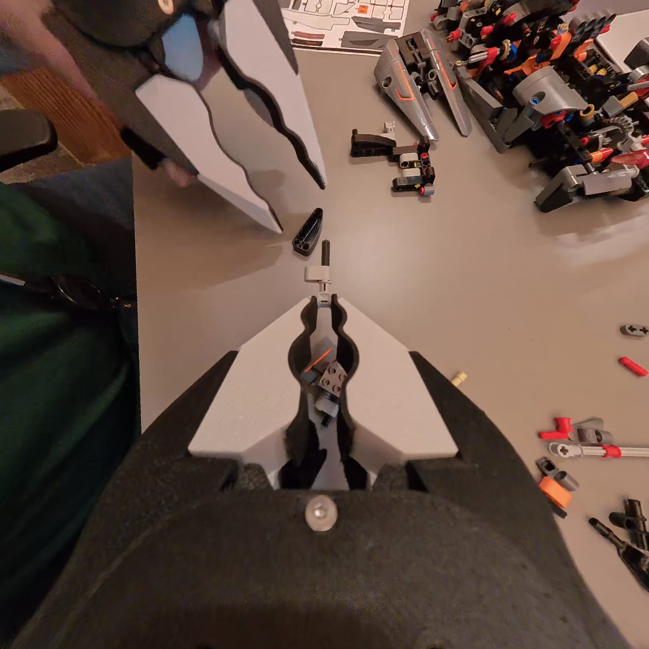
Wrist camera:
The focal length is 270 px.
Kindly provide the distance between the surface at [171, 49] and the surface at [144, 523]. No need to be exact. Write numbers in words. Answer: twenty centimetres
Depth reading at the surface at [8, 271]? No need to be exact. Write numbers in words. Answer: sixteen centimetres
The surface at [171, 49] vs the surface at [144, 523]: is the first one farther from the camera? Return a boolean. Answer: true
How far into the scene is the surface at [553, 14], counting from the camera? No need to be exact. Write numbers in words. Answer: twenty-three centimetres
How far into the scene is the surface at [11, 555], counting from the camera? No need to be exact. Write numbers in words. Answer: sixteen centimetres
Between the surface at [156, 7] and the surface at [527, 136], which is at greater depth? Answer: the surface at [527, 136]
